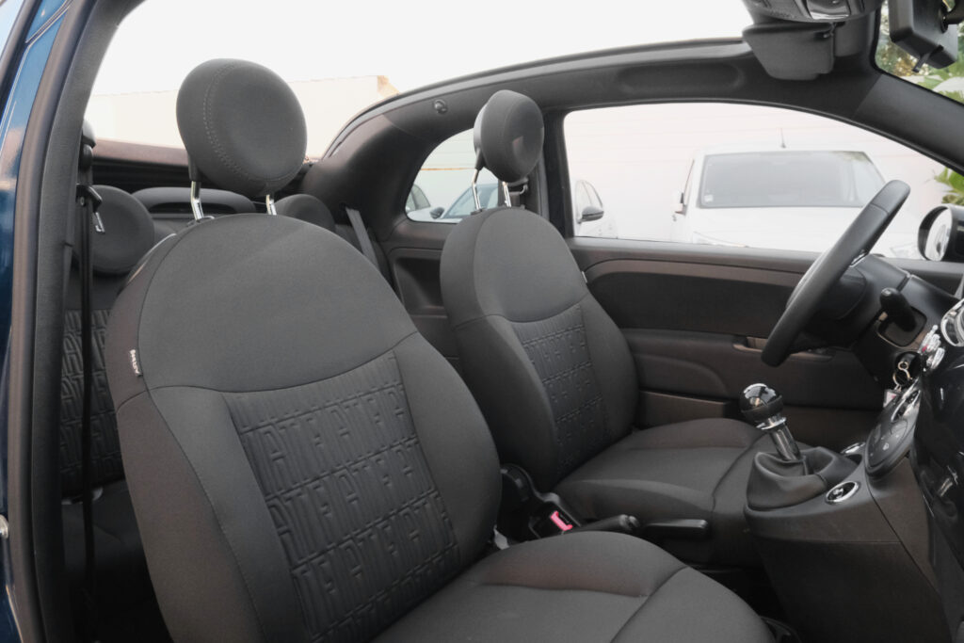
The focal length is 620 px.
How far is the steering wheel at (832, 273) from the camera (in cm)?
107.6
